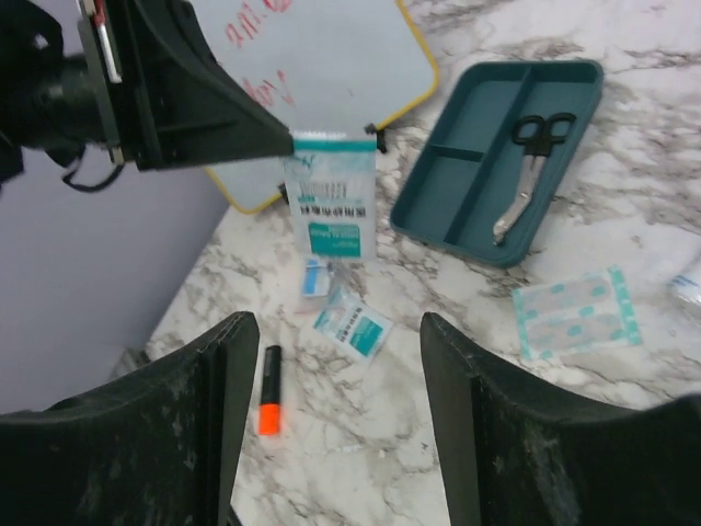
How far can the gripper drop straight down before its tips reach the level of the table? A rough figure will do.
0.27m
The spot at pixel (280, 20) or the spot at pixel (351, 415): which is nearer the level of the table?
The spot at pixel (351, 415)
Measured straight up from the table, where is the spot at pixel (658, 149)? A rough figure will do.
0.00m
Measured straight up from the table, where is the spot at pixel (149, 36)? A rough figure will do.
0.32m
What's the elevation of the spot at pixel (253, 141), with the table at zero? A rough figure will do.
0.26m
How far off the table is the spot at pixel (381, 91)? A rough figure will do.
0.05m
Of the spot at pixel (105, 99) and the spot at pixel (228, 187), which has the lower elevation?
The spot at pixel (228, 187)
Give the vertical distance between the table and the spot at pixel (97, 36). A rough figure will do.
0.34m
